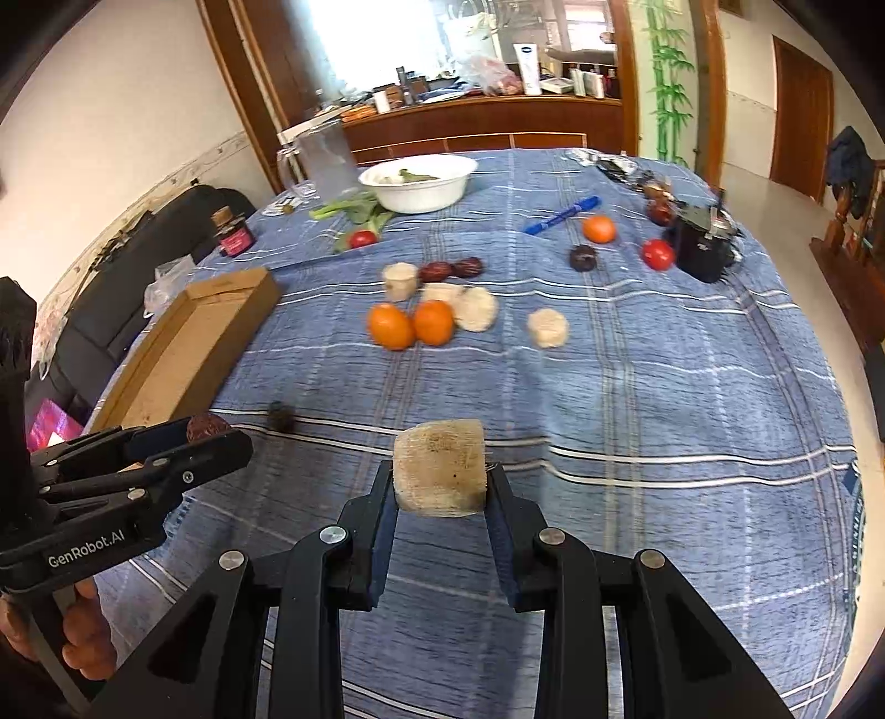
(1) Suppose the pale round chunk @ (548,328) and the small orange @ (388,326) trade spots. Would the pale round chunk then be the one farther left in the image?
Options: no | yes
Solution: yes
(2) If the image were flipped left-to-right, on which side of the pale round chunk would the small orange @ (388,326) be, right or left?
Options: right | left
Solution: right
